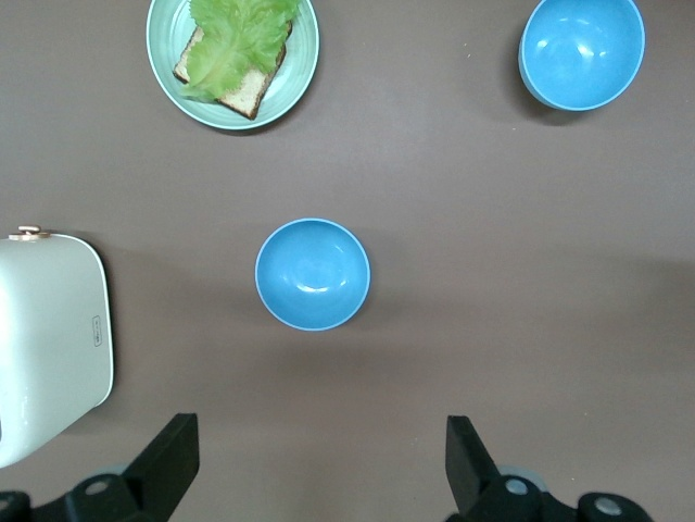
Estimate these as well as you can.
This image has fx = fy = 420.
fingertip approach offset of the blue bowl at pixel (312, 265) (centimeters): 37.6
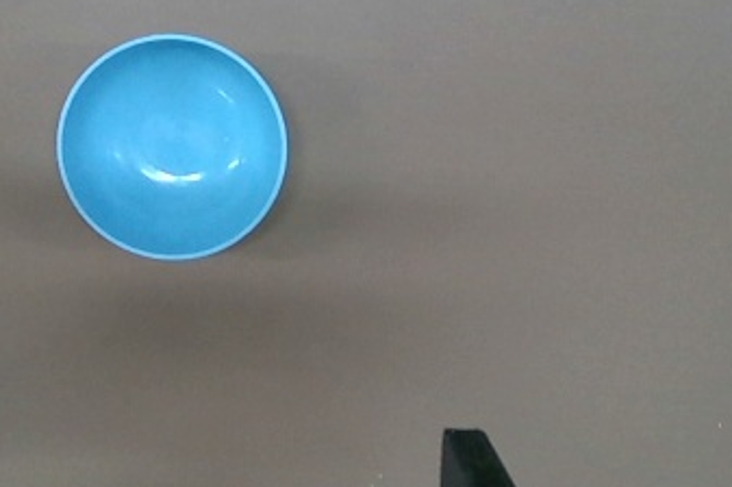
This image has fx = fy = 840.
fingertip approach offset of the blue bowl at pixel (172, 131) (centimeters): 37.5
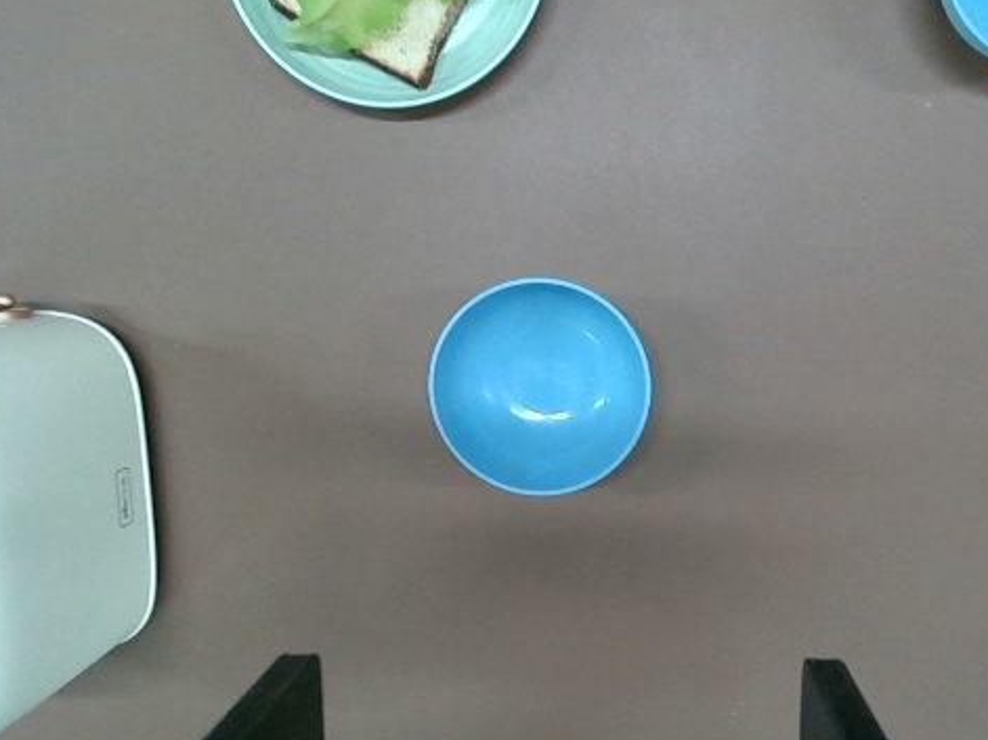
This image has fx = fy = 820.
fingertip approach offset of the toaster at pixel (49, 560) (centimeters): 27.6
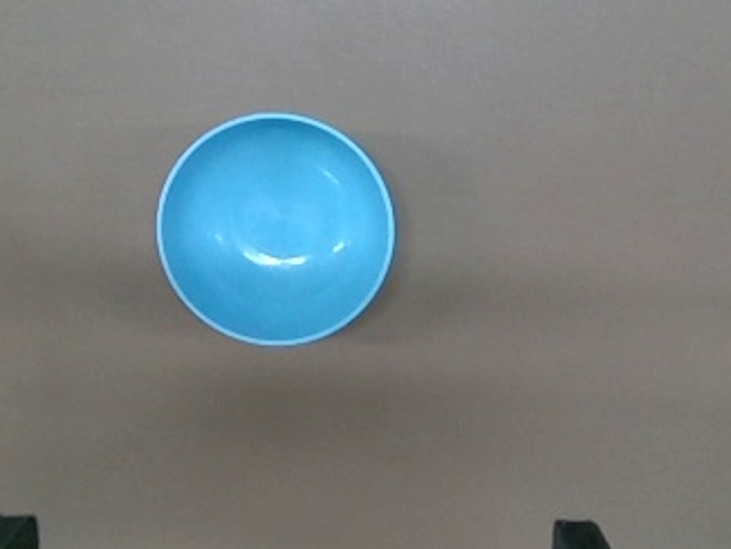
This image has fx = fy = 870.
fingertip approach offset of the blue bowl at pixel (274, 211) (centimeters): 37.5
